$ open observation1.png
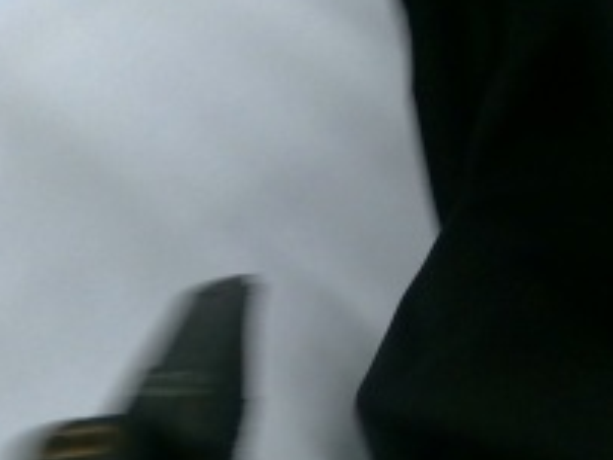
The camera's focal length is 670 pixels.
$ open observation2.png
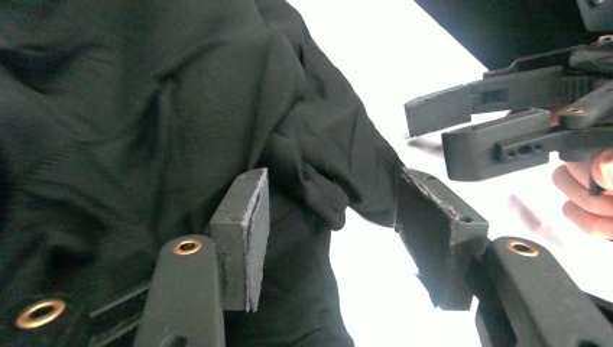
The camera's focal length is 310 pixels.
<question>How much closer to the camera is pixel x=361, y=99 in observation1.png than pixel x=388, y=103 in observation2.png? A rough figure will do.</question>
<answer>2 in</answer>
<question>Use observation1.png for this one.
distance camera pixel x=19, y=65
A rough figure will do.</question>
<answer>9 in</answer>
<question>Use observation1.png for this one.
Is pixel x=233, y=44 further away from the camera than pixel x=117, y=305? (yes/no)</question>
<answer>Yes</answer>
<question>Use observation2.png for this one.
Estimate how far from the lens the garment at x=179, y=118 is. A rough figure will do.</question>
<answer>5 in</answer>
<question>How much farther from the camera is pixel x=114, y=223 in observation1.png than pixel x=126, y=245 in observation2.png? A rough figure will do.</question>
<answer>3 in</answer>
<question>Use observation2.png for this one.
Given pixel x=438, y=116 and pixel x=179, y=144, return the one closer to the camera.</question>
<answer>Pixel x=179, y=144</answer>
